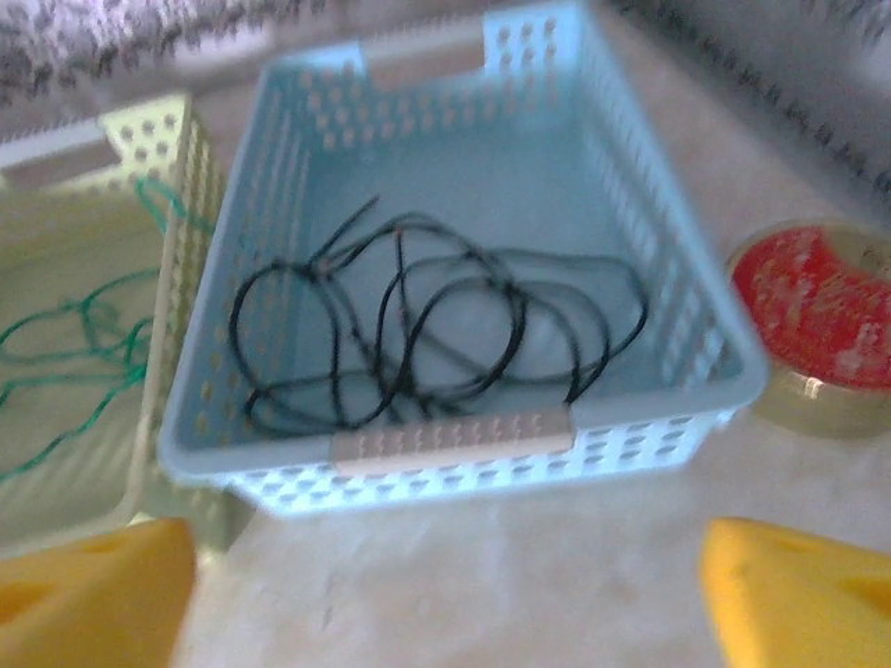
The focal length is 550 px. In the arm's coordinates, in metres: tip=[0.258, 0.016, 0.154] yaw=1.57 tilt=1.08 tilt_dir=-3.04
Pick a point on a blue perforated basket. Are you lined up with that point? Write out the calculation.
Blue perforated basket: pixel (460, 439)
Where the gripper would land if lowered straight down: (517, 649)
Offset right in the image: about -0.008 m
Offset up in the image: about 0.051 m
Image right, in the arm's axes = (cos(yaw), sin(yaw)) = (cos(1.57), sin(1.57)) = (0.001, 1.000)
Image up, in the arm's axes = (-sin(yaw), cos(yaw)) = (-1.000, 0.001)
Move = offset right * image right + offset up * image up = -0.008 * (0.001, 1.000) + 0.051 * (-1.000, 0.001) = (-0.051, -0.008) m
Goal = tip + move = (0.258, 0.016) + (-0.051, -0.008) = (0.207, 0.008) m
Distance to move = sqrt((-0.051)^2 + (-0.008)^2) = 0.052 m
Lined up (within 0.02 m)? 0.052 >= 0.02, so no
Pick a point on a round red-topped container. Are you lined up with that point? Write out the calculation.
Round red-topped container: pixel (822, 313)
Where the gripper would land if lowered straight down: (517, 649)
Offset right in the image: about 0.141 m
Offset up in the image: about 0.117 m
Image right, in the arm's axes = (cos(yaw), sin(yaw)) = (cos(1.57), sin(1.57)) = (0.001, 1.000)
Image up, in the arm's axes = (-sin(yaw), cos(yaw)) = (-1.000, 0.001)
Move = offset right * image right + offset up * image up = 0.141 * (0.001, 1.000) + 0.117 * (-1.000, 0.001) = (-0.117, 0.141) m
Goal = tip + move = (0.258, 0.016) + (-0.117, 0.141) = (0.141, 0.157) m
Distance to move = sqrt((-0.117)^2 + 0.141^2) = 0.183 m
Lined up (within 0.02 m)? 0.183 >= 0.02, so no
